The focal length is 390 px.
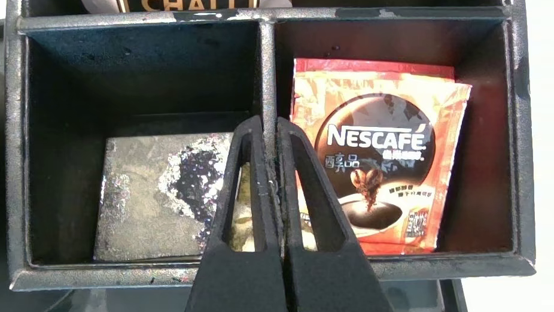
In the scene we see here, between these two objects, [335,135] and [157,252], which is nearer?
[335,135]

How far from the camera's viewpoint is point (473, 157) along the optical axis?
165mm

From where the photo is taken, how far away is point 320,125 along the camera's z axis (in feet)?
0.56

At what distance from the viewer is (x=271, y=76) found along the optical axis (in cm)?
14.4

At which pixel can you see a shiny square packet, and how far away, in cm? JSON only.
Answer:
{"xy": [157, 194], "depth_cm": 21.0}

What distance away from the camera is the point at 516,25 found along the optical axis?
0.494 ft

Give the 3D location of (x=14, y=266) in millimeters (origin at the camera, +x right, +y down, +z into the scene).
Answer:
(-92, 39, 128)

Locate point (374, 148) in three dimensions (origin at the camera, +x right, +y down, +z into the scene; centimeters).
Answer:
(4.1, -0.3, 17.1)

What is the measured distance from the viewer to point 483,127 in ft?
0.53

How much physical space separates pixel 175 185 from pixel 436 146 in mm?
130

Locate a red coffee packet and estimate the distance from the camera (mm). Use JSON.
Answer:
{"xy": [379, 153], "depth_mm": 171}

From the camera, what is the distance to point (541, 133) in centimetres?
24.1

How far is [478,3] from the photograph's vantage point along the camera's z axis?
0.17 m

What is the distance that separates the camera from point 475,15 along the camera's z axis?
0.15 meters

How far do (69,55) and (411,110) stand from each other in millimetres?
144

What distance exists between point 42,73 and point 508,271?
185 millimetres

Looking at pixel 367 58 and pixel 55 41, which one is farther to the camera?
pixel 367 58

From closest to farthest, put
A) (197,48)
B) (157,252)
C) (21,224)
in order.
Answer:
1. (21,224)
2. (197,48)
3. (157,252)

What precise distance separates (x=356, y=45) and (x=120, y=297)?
17.7 cm
